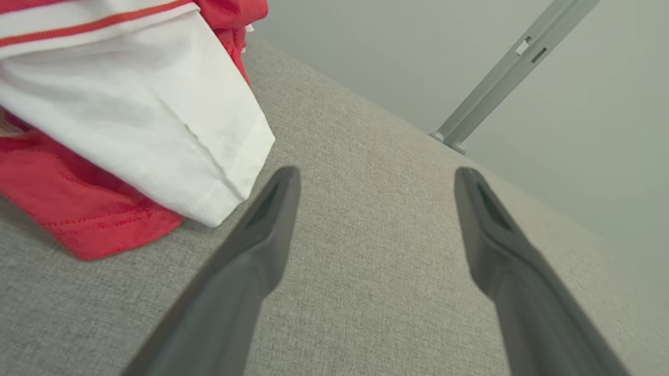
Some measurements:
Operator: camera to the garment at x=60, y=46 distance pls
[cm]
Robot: I'd estimate 14.8 cm.
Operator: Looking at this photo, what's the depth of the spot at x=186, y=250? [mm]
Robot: The depth is 205 mm.
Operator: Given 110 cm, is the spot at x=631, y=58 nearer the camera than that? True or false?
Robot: True.
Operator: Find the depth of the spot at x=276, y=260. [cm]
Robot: Close to 8.7 cm.
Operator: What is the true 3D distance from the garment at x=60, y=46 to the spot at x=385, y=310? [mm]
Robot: 213 mm
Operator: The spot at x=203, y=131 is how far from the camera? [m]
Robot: It's about 0.204 m away.
